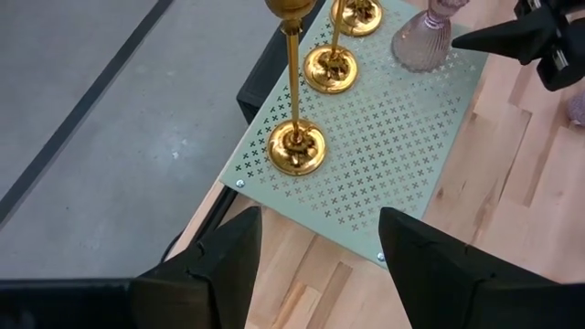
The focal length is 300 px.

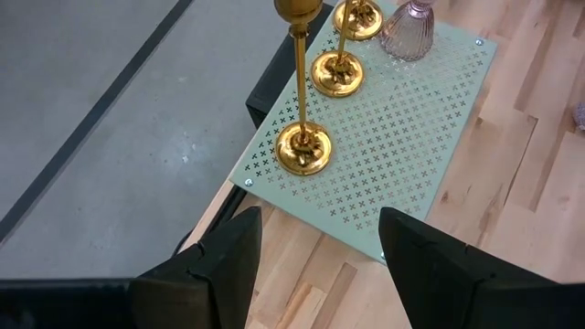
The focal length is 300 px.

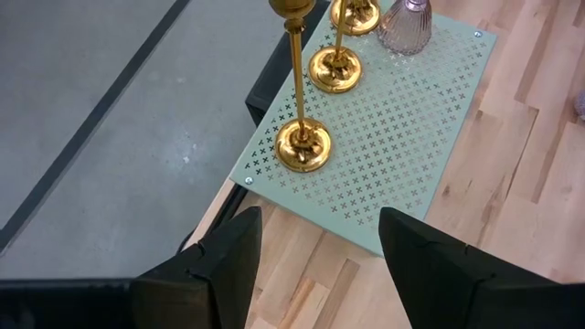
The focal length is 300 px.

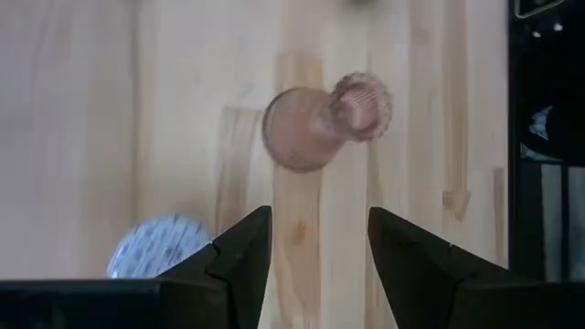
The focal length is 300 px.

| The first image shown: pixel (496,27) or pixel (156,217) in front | Pixel (496,27) |
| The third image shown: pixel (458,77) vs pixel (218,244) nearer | Pixel (218,244) |
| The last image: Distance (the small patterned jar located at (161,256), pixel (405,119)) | 0.2 m |
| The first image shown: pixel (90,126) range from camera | 1.4 m |
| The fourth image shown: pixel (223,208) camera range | 0.2 m |
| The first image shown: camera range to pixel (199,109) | 1.4 m |
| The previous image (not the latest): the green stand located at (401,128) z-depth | 0.4 m |
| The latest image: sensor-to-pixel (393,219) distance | 0.1 m |
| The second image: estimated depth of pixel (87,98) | 1.5 m |
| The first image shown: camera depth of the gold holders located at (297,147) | 0.3 m |
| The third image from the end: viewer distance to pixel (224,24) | 1.6 m |
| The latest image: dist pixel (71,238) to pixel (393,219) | 0.2 m |
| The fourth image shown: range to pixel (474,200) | 0.3 m |
